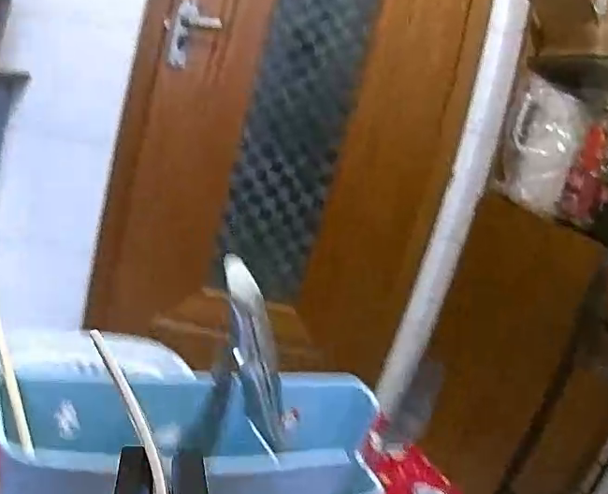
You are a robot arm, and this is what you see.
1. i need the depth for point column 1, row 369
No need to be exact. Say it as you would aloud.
twenty-two centimetres
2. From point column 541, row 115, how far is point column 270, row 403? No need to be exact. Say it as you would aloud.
one hundred twenty-three centimetres
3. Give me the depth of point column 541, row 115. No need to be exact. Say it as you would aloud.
one hundred twenty-eight centimetres
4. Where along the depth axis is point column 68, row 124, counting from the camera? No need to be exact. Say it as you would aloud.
one hundred thirty-seven centimetres
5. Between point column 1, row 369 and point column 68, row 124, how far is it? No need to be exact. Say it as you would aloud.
one hundred twenty-nine centimetres
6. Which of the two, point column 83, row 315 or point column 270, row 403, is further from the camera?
point column 83, row 315
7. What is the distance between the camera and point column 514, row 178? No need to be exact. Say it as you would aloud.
one hundred thirty-two centimetres
